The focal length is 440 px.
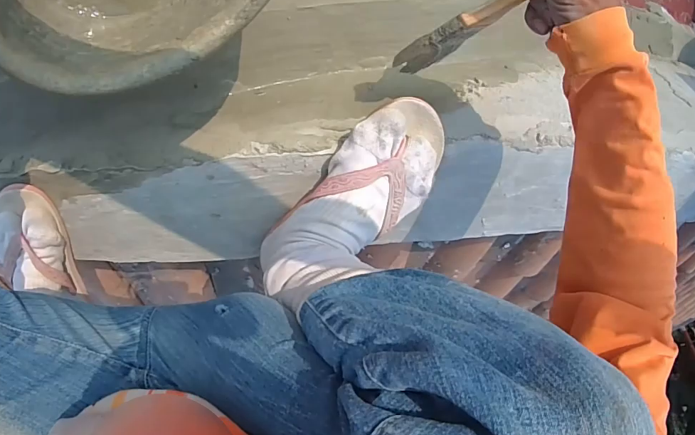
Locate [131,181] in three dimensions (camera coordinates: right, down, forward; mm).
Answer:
(-210, -35, 389)

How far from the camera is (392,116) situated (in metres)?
0.375

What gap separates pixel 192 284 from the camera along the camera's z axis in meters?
0.742

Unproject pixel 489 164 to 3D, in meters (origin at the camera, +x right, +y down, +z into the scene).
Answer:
(0.155, -0.056, 0.454)

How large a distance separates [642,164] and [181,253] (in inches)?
18.62

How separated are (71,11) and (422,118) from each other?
33.6 centimetres

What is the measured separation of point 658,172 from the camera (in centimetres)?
25.7

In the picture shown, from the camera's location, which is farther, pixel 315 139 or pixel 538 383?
pixel 315 139

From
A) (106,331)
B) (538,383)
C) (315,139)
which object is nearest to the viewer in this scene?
(538,383)

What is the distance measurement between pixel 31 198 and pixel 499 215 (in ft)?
1.783

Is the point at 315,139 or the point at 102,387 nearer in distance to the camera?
the point at 102,387

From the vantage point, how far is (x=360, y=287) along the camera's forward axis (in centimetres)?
28.1

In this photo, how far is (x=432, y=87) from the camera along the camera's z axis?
469 millimetres

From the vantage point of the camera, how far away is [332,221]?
395 millimetres

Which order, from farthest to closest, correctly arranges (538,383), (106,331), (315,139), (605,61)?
(315,139), (106,331), (605,61), (538,383)

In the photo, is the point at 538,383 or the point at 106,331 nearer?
the point at 538,383

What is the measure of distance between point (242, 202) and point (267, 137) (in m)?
0.077

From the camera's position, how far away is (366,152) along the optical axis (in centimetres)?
38.5

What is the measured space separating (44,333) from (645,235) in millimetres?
430

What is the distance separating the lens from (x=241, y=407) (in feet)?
0.739

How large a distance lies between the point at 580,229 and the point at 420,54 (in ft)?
0.641

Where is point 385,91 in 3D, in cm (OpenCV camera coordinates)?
(4.2, -13.5, 45.4)

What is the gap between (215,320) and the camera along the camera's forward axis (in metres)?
0.304
